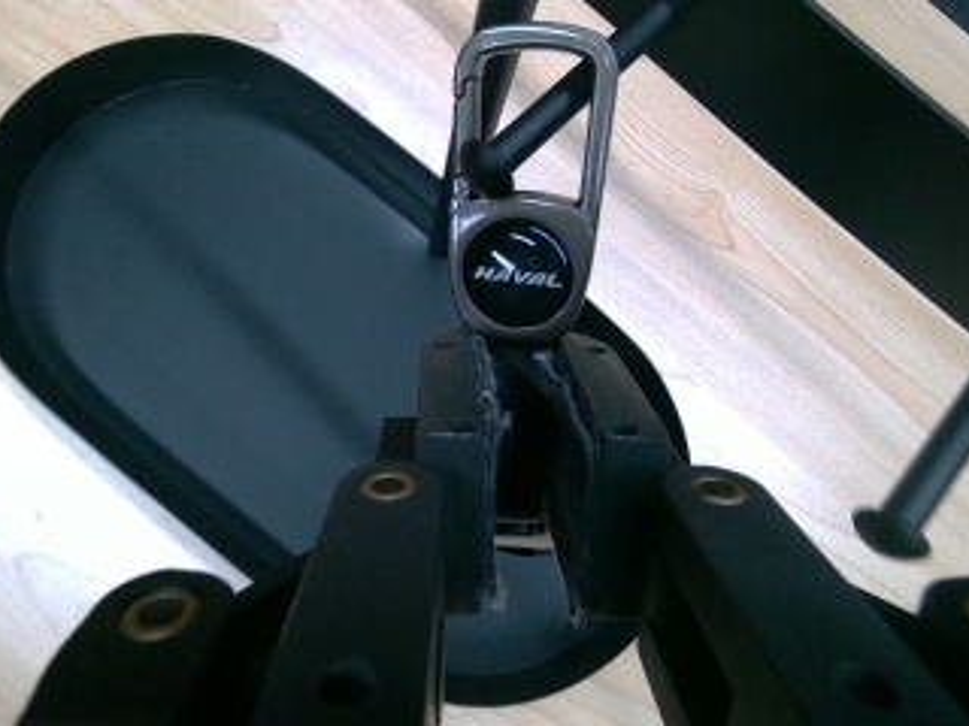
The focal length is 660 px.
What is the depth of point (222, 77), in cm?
27.0
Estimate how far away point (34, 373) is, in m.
0.24
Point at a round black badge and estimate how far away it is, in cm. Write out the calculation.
Pixel: (516, 255)
Opposite edges: (464, 272), (570, 272)
Size in the image = 570 - 464 = 106 px
Physical size ≈ 1.6 cm
Depth = focal length · physical size / size in the image = 660 · 1.6 / 106 = 10.0 cm
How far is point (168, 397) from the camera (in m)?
0.26
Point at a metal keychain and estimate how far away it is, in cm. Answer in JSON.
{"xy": [519, 307], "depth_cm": 10.2}
